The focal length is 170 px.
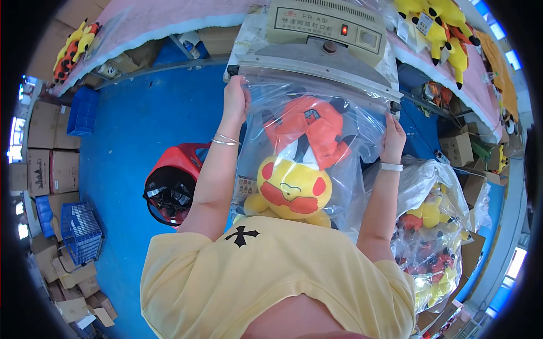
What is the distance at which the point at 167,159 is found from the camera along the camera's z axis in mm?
625

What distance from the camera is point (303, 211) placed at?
34.0cm

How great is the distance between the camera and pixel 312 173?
1.068ft

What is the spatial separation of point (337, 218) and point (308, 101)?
1.160 ft

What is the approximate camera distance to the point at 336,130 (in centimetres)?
31.8

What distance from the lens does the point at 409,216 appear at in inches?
27.10

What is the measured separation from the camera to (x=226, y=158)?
0.35 metres

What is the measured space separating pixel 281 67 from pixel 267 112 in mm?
108

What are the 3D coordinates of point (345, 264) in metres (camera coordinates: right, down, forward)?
(0.103, 0.140, 0.205)

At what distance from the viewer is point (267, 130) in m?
0.37

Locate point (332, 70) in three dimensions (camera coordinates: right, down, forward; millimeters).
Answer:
(124, -203, 310)

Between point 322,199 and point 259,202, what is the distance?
14.8cm

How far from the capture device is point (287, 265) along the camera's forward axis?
0.20 m

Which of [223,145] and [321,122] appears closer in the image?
[321,122]

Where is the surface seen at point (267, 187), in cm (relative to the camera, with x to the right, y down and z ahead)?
(-1.2, 4.0, 35.2)

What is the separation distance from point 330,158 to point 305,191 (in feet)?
0.26

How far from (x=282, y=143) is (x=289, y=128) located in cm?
3.3

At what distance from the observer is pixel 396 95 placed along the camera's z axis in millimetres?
307

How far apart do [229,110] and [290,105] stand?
0.396ft
